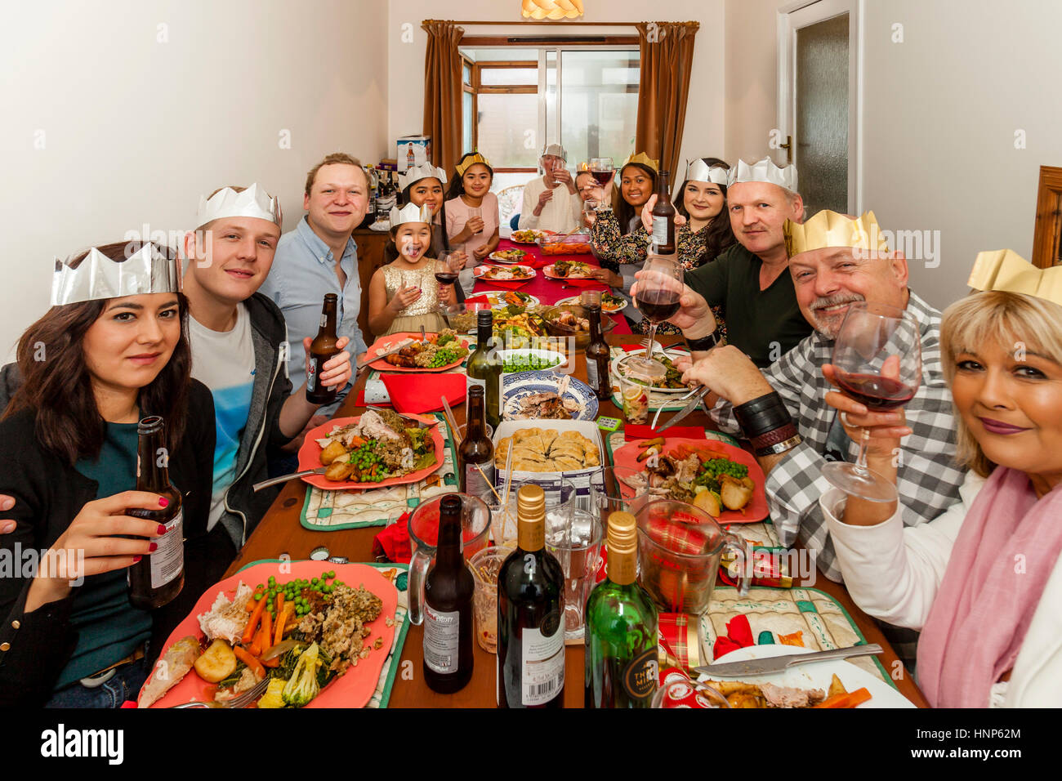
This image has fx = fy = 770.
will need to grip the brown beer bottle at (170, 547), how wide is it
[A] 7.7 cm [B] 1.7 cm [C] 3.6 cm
A
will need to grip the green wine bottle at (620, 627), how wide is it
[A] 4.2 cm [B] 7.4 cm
B
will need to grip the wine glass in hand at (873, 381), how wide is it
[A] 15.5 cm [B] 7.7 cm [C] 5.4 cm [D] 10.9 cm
D
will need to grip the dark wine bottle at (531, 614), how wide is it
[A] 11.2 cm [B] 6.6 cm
B
